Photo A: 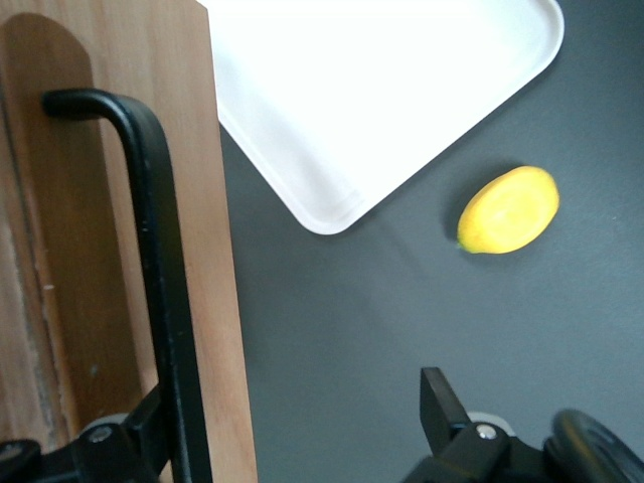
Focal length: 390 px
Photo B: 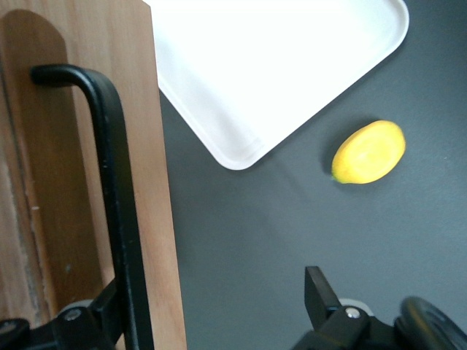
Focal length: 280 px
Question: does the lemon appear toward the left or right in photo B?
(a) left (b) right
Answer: b

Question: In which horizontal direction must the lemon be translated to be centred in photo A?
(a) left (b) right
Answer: a

